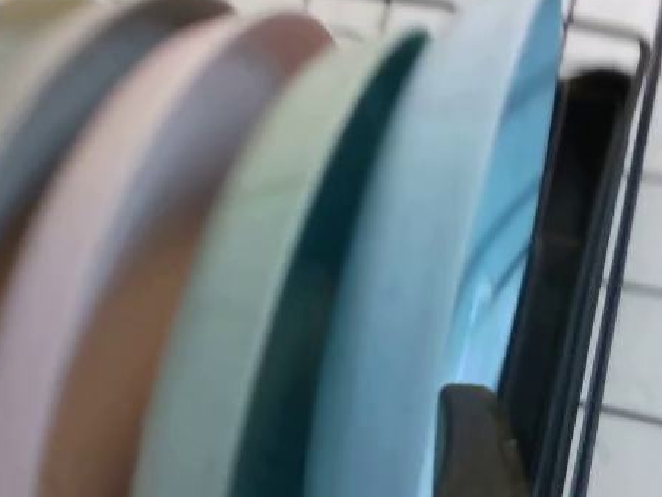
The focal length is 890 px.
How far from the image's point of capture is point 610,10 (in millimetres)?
457

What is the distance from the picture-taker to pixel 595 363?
0.372 m

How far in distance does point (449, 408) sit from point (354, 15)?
40.1 cm

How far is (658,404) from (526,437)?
5.7 cm

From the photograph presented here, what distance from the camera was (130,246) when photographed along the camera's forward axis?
0.179 meters

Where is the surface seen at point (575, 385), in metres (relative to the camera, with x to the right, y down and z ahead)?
(0.099, 0.055, 0.367)

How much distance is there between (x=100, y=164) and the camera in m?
0.178

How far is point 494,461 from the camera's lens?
0.092 m

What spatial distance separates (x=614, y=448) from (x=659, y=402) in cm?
2.7

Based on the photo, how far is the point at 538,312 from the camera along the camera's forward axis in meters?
0.377

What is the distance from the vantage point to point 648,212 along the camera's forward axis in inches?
15.91

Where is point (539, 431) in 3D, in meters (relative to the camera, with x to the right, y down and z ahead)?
(0.081, 0.072, 0.352)

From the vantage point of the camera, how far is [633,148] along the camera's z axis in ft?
1.361

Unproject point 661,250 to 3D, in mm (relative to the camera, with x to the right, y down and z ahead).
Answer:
(144, 1, 395)

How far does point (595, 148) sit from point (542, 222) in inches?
1.77

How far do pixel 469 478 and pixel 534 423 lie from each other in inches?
11.07

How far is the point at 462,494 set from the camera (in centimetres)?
8.6

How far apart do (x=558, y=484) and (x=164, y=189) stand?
0.750 ft
